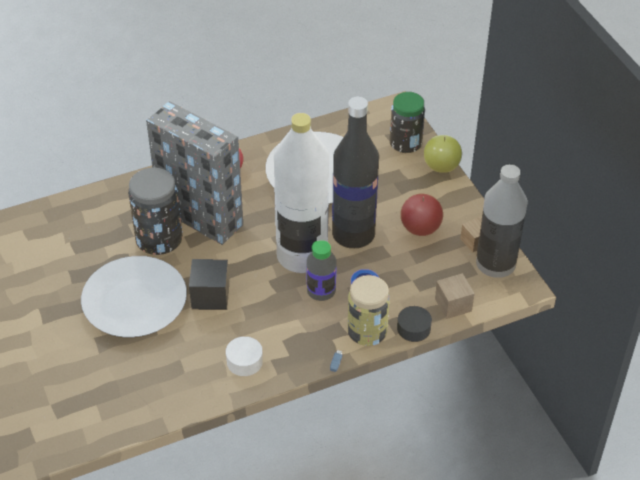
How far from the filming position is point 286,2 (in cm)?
375.6

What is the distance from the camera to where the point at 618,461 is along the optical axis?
2.71m

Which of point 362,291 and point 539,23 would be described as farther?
point 539,23

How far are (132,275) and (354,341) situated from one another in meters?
0.40

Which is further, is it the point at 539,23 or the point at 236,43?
the point at 236,43

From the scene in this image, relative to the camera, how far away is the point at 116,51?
11.821ft

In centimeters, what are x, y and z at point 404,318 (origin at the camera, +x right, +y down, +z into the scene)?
(13.7, 12.7, 208.2)

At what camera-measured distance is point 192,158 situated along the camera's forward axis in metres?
2.11

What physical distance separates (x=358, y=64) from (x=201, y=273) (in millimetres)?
1595

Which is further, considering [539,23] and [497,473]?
[497,473]

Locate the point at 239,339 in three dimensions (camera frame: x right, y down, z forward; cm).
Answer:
(-12.8, 15.9, 204.9)

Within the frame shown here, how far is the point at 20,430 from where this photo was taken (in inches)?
77.34

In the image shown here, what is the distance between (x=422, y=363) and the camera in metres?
2.88

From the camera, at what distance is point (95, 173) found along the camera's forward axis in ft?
10.75

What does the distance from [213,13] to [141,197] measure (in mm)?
1719

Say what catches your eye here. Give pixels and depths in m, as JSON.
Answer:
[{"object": "box", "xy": [199, 169], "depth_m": 2.115}, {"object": "cube", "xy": [209, 284], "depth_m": 2.084}]

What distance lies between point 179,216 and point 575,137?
719 mm

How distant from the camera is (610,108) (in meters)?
2.15
